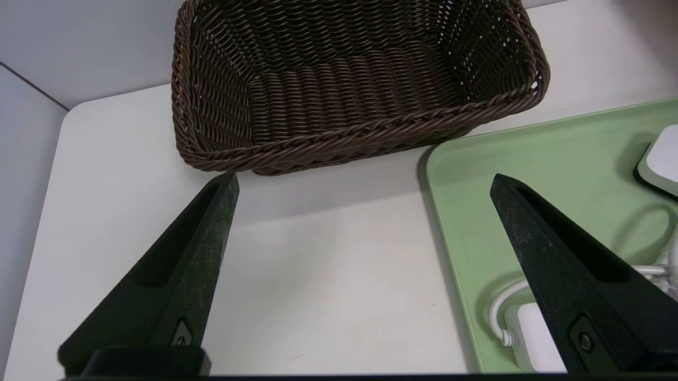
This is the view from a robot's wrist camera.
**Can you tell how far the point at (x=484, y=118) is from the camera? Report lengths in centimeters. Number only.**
25

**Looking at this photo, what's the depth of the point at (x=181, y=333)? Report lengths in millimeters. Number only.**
75

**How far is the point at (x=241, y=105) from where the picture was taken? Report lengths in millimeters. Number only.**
374

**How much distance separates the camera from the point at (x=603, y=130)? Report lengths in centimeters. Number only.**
33

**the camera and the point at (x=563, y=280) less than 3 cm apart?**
No

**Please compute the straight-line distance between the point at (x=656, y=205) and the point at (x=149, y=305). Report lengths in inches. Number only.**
16

